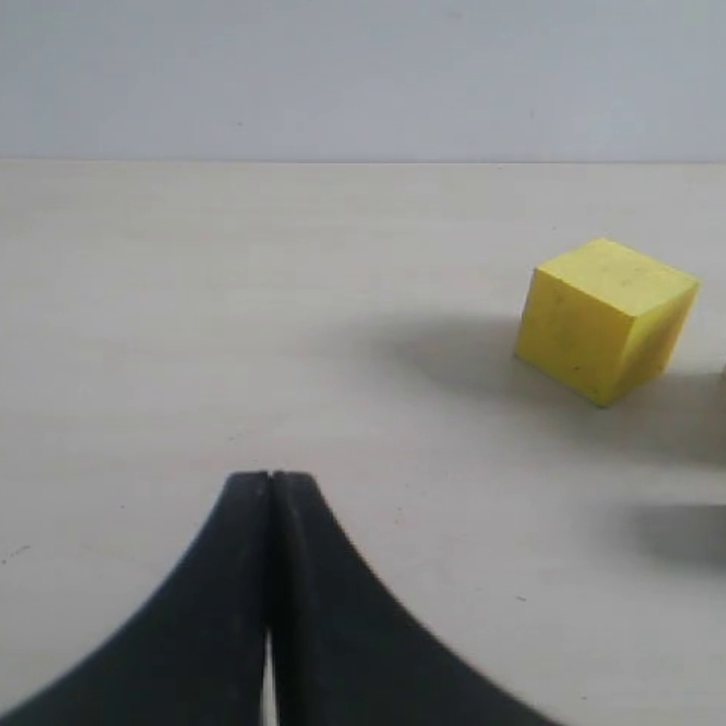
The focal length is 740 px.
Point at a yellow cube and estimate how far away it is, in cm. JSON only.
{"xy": [607, 309], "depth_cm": 37.4}
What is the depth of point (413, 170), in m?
0.652
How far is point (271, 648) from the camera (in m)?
0.104
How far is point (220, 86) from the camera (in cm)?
62.9
